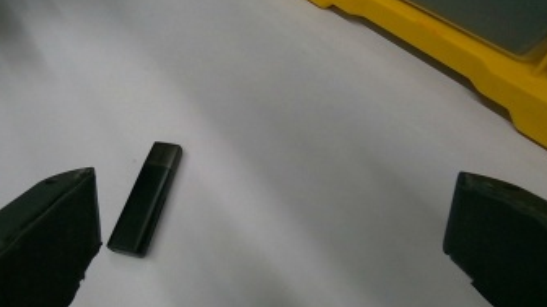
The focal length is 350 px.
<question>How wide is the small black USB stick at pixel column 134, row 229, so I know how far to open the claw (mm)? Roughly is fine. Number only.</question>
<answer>17</answer>
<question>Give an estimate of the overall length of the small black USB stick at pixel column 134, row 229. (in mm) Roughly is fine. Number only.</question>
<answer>59</answer>
